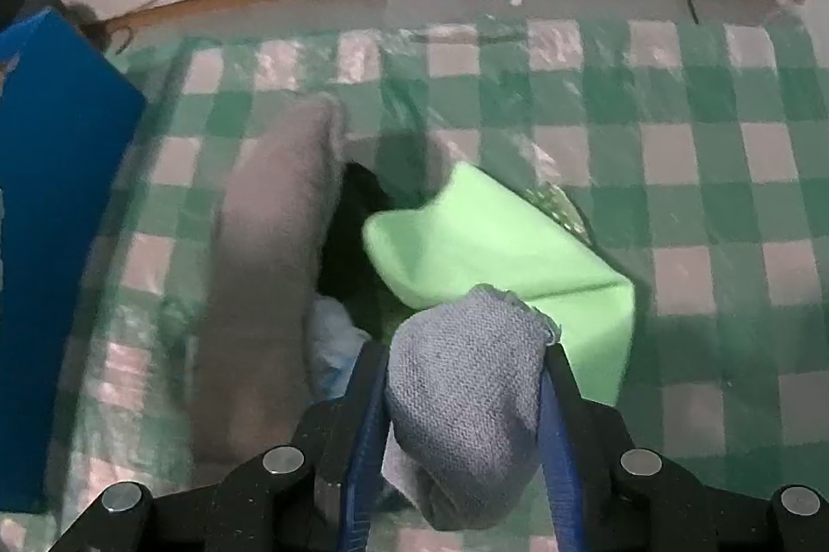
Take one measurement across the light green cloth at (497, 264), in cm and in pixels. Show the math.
Actual size ≈ 12.7 cm
Edges: (389, 210), (634, 333)
Size in pixels = √((634 − 389)² + (333 − 210)²) = 274 px
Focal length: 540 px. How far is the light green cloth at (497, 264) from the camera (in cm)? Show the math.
Depth = focal length × actual size ÷ size in pixels = 540 × 12.7 ÷ 274 = 25.0 cm
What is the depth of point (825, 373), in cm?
21.8
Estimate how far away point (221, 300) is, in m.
0.204
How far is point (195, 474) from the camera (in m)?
0.186
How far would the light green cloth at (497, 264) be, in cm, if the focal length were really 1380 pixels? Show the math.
Depth = focal length × actual size ÷ size in pixels = 1380 × 12.7 ÷ 274 = 64.0 cm
